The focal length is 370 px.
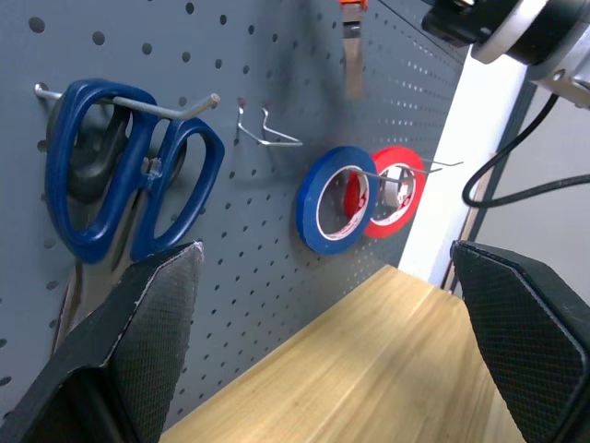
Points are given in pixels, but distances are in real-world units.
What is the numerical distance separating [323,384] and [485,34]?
0.35m

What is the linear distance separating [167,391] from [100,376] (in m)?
0.02

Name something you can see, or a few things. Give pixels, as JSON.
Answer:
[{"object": "empty wire hook", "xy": [267, 129]}, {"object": "blue tape", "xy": [334, 198]}]

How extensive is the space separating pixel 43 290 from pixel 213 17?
0.18 m

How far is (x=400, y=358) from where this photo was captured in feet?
1.50

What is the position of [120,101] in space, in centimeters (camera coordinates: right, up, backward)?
(-7.0, 4.8, -14.5)

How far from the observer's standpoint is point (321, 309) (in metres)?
0.50

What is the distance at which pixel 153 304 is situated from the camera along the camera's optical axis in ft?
0.24

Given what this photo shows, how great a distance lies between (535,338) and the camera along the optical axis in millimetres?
69

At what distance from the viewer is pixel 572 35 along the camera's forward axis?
204 mm

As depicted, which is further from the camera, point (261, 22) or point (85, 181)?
point (261, 22)

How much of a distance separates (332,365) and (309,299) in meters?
0.08

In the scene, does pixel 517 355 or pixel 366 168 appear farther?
pixel 366 168

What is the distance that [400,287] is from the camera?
63.1 centimetres

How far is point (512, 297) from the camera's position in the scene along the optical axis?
0.08 m

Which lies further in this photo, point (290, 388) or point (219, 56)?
point (290, 388)

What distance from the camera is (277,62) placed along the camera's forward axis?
264 millimetres

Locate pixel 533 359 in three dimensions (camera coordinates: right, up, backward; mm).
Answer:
(46, -26, -69)
